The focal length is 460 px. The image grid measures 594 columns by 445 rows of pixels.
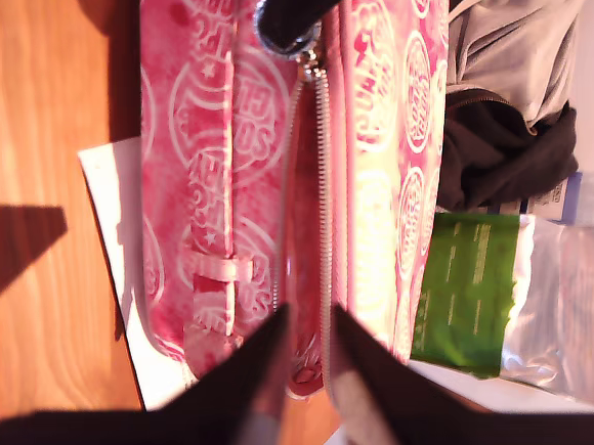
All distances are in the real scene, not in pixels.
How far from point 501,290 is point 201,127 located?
1.304ft

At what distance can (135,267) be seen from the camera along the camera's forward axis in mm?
225

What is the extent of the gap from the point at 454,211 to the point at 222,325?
358mm

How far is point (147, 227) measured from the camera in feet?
0.66

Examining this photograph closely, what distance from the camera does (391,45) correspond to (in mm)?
179

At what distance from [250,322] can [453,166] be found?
0.33m

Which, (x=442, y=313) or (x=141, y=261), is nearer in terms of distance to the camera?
(x=141, y=261)

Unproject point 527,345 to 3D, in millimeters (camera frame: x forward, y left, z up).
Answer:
(465, -232, -123)

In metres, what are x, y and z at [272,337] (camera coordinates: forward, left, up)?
(0.107, 0.006, -0.026)

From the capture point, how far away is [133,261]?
223mm

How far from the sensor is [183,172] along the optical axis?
18.6 cm

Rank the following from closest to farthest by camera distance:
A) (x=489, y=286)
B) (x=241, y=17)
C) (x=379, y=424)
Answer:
(x=379, y=424), (x=241, y=17), (x=489, y=286)

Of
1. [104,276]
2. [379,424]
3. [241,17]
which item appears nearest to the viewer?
[379,424]

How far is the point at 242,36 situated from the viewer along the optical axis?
162 mm

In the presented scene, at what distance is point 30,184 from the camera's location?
17.8 cm

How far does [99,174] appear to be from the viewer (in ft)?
0.66

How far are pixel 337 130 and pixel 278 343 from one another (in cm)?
7.5

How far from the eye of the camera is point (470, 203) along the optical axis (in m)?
0.48

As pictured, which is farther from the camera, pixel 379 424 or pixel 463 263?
pixel 463 263

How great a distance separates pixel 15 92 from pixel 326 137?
0.376 feet

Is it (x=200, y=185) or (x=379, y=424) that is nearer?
(x=379, y=424)

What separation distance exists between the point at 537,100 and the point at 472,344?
0.27 meters

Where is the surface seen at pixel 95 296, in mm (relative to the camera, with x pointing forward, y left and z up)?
(208, 89, -33)
